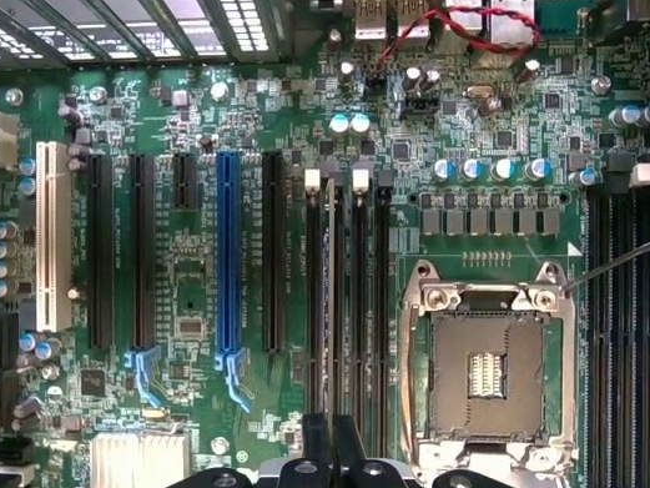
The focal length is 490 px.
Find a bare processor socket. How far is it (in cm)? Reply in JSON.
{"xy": [488, 370], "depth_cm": 22.0}
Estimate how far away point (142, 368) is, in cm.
21.8
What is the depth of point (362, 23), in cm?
20.8
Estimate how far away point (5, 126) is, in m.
0.23
